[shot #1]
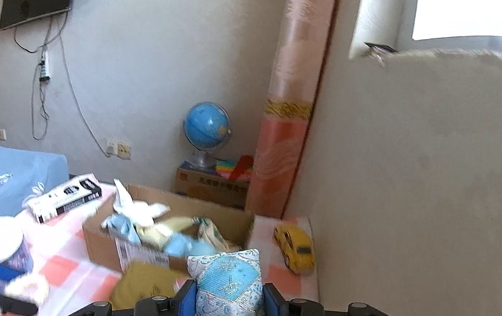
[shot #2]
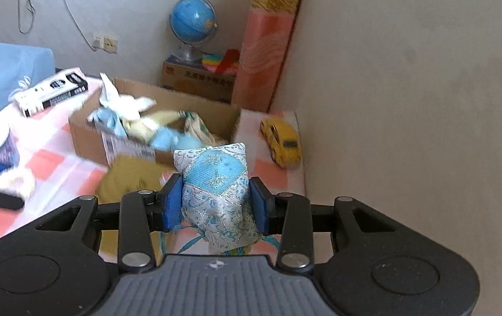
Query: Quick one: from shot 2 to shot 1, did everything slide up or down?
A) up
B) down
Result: B
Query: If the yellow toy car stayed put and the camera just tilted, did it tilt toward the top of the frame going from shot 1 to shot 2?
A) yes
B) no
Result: B
